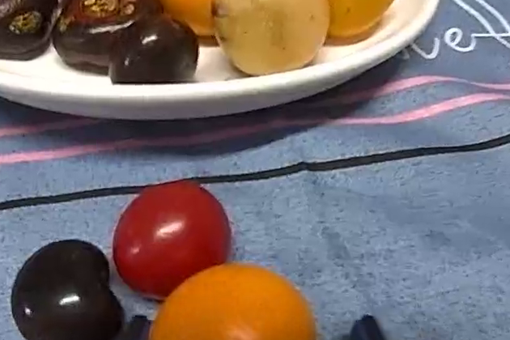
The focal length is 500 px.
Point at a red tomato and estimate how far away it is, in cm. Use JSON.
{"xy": [172, 231], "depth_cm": 12.0}
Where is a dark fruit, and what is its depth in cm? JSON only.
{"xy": [65, 308], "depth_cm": 11.0}
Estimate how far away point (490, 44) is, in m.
0.22
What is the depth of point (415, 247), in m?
0.15
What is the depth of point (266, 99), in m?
0.15
